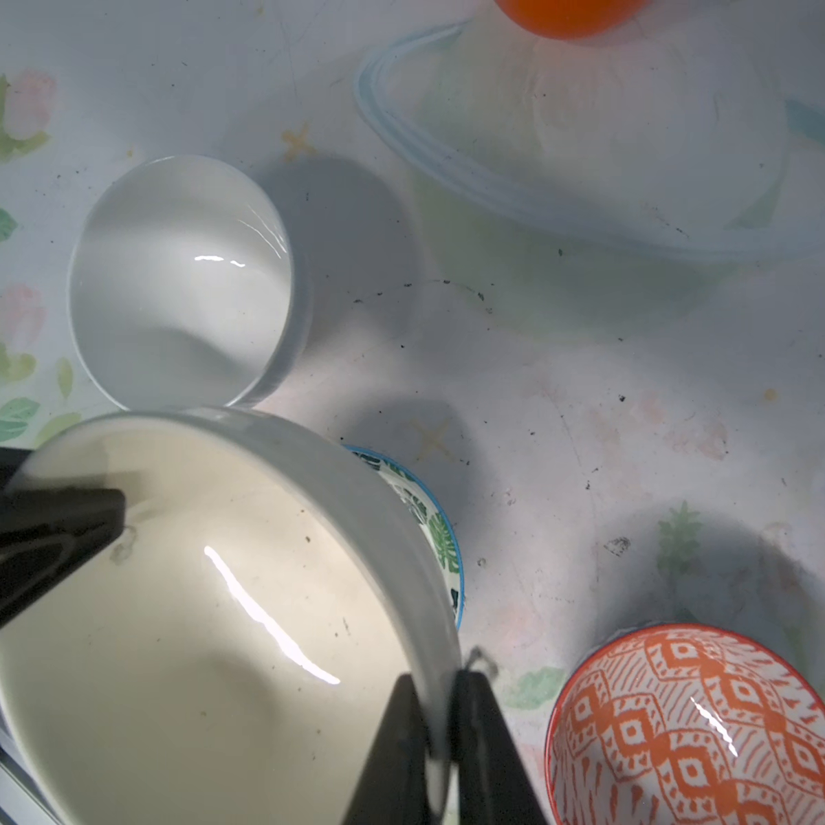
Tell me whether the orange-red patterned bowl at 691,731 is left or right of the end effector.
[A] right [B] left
[A] right
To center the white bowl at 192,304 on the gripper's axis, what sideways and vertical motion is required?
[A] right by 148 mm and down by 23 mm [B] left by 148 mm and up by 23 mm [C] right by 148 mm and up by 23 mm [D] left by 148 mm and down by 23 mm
[B] left by 148 mm and up by 23 mm
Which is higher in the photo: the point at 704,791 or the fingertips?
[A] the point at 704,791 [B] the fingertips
[B] the fingertips
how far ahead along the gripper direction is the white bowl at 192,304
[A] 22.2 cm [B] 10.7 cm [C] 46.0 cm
[A] 22.2 cm
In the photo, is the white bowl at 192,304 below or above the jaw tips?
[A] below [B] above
[B] above
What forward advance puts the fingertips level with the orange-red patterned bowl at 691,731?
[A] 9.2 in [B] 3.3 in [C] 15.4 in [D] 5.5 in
[B] 3.3 in
